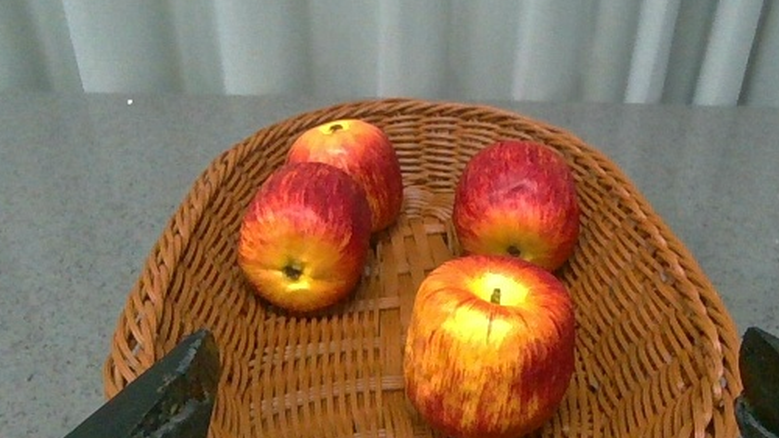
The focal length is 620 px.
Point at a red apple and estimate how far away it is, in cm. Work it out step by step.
Pixel: (514, 192)
Edge pixels: (456, 187), (578, 213)
Span in pixels = √((578 - 456)² + (213 - 187)²) = 125 px
True span ≈ 6.6 cm
Distance from the camera = focal length · true span / span in pixels = 620 · 6.6 / 125 = 32.7 cm
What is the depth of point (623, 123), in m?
0.60
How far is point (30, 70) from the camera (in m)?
0.68
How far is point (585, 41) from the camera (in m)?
0.65
